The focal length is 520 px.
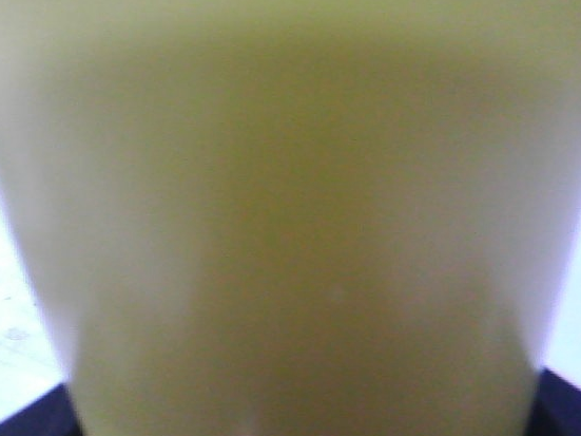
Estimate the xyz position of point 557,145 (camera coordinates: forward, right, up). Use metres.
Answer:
(0.117, 0.060, 0.016)

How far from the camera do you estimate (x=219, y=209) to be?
41mm

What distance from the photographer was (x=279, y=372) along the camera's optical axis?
0.05 m

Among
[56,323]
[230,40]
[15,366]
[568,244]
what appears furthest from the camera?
[568,244]

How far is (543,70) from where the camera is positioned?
2.43 inches

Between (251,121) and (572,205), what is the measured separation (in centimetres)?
14.4

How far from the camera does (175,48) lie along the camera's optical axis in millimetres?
36

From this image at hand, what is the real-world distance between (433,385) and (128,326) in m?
0.03

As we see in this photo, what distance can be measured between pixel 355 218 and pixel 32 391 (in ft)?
0.58

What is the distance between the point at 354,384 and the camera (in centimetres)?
4.7

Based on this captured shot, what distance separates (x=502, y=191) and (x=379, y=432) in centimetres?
3.3

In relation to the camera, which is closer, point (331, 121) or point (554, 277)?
point (331, 121)

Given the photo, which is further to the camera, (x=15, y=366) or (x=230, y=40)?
(x=15, y=366)

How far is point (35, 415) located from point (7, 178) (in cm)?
2.8

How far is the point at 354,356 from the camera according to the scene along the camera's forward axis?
4.7 centimetres

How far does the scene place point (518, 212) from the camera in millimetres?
107

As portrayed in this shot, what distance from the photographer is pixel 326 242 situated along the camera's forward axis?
43 mm

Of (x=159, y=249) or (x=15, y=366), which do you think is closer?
(x=159, y=249)

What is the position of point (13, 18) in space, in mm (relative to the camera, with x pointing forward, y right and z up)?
(38, -20, 15)

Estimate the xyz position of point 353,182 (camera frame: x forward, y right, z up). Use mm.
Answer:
(42, 5, 3)

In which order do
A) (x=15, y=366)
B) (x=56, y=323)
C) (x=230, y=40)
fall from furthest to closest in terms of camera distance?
1. (x=15, y=366)
2. (x=56, y=323)
3. (x=230, y=40)

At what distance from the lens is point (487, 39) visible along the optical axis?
0.05 m
